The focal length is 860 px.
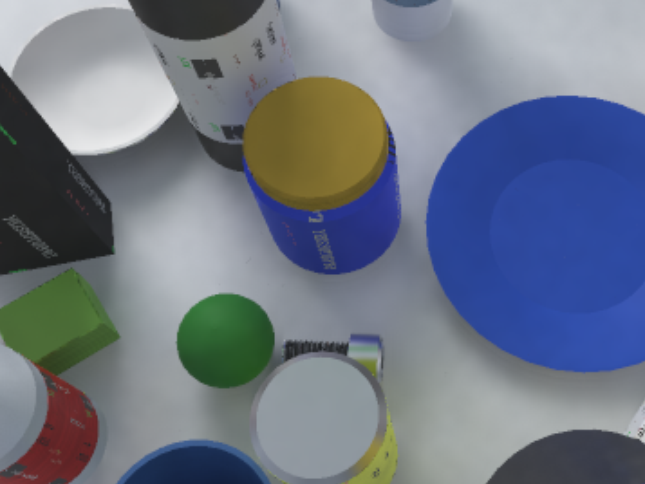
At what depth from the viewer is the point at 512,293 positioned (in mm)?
548

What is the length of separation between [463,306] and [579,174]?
0.429 feet

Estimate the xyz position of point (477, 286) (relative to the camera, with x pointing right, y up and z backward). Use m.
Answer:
(0.099, -0.028, -0.546)

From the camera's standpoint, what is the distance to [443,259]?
0.55 meters

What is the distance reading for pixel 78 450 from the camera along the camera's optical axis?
0.51 metres

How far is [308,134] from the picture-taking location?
0.49 m

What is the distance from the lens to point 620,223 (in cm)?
55.9

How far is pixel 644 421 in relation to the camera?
1.405 feet

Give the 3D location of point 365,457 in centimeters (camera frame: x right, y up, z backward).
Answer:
(2.1, -10.1, -40.6)

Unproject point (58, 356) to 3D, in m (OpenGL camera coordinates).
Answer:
(-0.155, -0.069, -0.551)

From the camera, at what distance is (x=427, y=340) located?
549mm

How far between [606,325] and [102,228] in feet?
1.07

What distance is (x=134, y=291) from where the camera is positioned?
587mm

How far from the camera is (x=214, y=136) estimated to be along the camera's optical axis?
574 mm

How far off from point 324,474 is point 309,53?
0.34 m
